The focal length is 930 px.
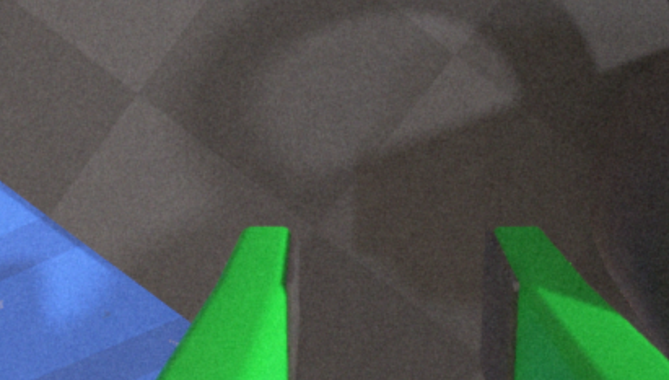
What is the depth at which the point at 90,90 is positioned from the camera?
0.190 meters

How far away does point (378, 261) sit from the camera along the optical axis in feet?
0.642

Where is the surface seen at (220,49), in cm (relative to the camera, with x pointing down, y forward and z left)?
(-2.8, 18.6, 2.3)

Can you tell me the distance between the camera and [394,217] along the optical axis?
193 millimetres

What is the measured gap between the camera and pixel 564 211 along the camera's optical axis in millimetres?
191

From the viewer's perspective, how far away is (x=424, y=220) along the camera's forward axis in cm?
19.3

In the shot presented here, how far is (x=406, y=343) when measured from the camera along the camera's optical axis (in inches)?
7.87

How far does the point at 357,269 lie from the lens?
0.196 metres

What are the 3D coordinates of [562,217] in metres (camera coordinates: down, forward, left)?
(0.006, 0.191, -0.046)

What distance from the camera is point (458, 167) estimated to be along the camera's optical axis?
190 mm

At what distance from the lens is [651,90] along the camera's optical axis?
0.172 m

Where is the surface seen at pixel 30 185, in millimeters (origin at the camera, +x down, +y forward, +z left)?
(-1, 196, 64)
